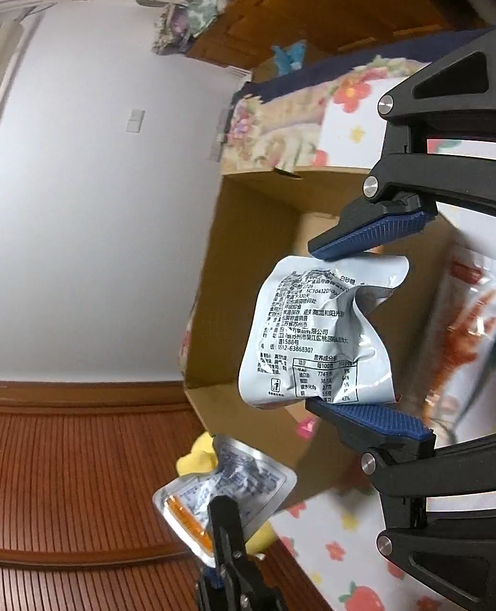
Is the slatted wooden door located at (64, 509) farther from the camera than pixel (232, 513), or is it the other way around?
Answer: slatted wooden door located at (64, 509)
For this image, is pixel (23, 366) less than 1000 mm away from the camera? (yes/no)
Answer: No
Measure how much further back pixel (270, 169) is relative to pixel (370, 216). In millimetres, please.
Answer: 170
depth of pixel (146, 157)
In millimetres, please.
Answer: 1682
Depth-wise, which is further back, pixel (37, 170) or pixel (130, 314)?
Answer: pixel (130, 314)
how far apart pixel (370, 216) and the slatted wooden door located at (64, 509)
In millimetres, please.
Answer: 1044
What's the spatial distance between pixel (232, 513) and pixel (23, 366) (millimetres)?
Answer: 2353
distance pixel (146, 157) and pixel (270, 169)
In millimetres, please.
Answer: 1804
